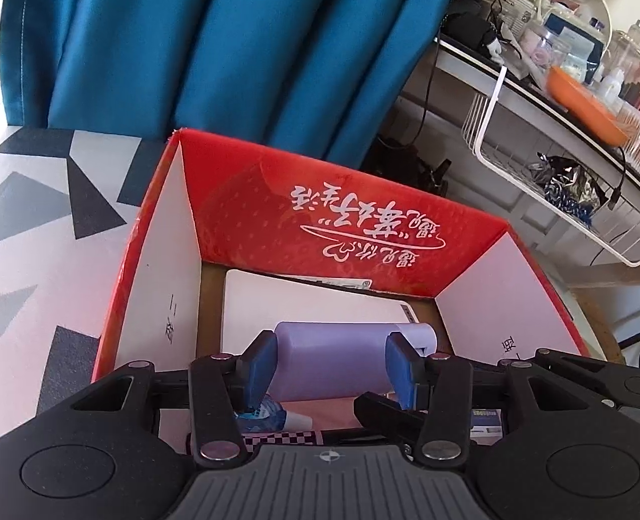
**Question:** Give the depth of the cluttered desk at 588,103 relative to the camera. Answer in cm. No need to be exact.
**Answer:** It's 34 centimeters away.

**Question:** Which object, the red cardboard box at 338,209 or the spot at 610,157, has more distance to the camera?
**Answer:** the spot at 610,157

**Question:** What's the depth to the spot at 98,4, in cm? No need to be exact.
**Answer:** Close to 24 centimeters.

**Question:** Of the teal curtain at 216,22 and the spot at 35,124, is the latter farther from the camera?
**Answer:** Yes

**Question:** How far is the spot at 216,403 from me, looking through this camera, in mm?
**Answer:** Looks like 77 millimeters.

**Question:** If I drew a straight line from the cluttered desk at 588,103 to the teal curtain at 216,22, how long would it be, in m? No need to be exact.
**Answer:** 0.43 meters

